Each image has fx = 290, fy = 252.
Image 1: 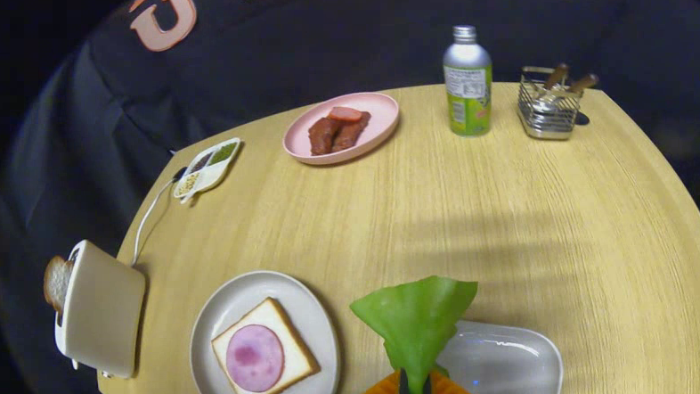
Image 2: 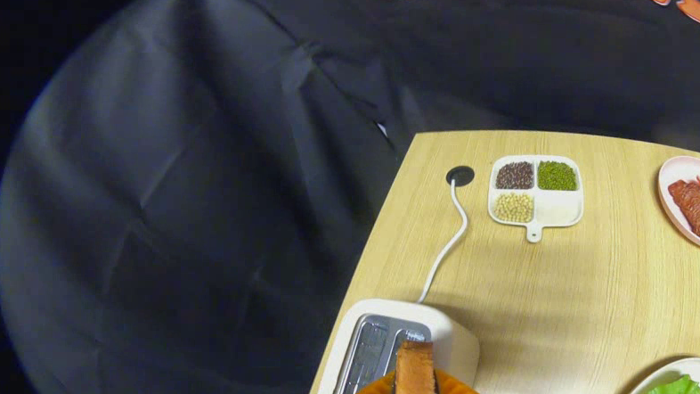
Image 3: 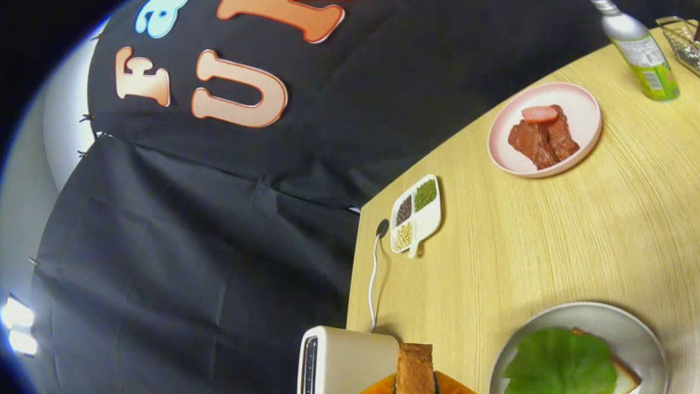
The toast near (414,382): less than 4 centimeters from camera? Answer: No
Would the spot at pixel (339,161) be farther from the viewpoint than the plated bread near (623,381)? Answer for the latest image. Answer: Yes
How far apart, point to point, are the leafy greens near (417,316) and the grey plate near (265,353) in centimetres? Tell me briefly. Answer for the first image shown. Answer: I'd say 18.7 centimeters.
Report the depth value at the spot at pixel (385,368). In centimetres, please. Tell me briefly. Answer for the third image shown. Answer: Maybe 37.8 centimeters.
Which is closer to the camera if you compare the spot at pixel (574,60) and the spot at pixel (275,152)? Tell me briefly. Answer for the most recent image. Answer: Closer: the spot at pixel (574,60)
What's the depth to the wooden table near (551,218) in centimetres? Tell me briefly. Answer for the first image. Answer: About 25.9 centimeters from the camera.
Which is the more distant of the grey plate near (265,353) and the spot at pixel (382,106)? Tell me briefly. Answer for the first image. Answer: The farther one is the spot at pixel (382,106).
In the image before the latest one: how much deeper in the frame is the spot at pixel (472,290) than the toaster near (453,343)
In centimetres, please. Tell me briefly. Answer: About 15.9 centimeters.
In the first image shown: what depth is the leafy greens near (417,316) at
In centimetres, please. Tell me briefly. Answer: I'd say 12.8 centimeters.
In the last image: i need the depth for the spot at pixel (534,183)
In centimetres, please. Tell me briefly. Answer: 35.7 centimeters.
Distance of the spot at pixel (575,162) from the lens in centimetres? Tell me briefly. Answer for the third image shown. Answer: Maybe 28.8 centimeters.
